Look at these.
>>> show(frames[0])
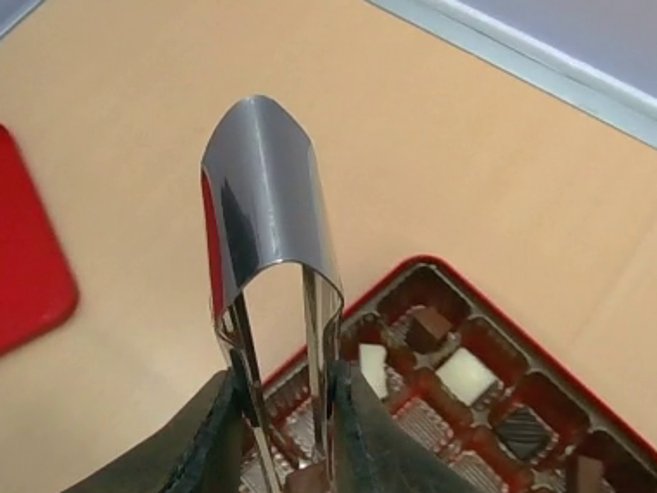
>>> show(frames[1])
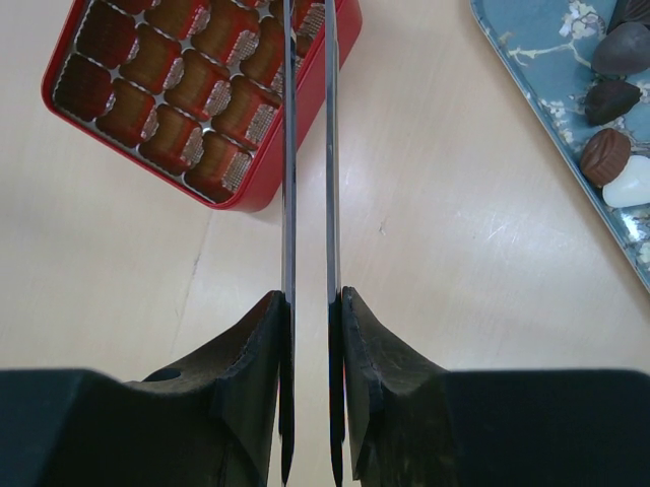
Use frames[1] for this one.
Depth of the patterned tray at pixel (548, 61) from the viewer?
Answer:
Approximately 269 millimeters.
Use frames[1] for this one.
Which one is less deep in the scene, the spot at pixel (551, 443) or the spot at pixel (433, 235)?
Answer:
The spot at pixel (551, 443) is nearer.
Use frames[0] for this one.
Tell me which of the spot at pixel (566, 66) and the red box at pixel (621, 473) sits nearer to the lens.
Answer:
It looks like the red box at pixel (621, 473) is nearer.
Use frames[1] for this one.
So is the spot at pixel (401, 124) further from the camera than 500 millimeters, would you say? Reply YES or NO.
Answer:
NO
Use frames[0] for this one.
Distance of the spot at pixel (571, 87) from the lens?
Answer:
That's 518 millimeters.
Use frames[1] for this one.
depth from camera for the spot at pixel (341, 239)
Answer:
Approximately 310 millimeters.
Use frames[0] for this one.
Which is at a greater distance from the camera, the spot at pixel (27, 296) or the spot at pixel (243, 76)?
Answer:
The spot at pixel (243, 76) is further away.
